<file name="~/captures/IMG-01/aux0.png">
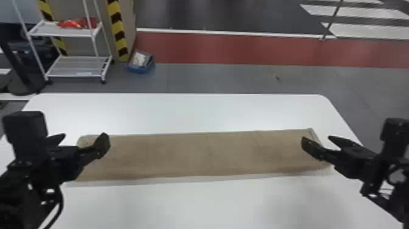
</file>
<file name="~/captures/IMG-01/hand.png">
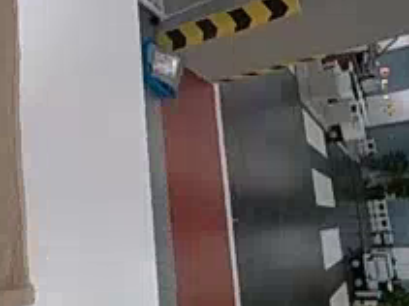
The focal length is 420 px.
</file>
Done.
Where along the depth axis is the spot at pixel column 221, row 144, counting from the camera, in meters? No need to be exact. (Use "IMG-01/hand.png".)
approx. 3.2 m
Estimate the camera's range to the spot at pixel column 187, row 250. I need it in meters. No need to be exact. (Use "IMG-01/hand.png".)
approx. 2.4 m
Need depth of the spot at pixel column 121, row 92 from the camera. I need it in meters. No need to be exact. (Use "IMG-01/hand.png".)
approx. 0.5 m
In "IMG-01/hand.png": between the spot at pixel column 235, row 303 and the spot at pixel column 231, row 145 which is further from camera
the spot at pixel column 231, row 145
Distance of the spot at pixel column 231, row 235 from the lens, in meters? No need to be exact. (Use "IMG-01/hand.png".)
approx. 3.1 m
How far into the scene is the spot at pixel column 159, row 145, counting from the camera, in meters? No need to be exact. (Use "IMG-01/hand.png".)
approx. 2.3 m
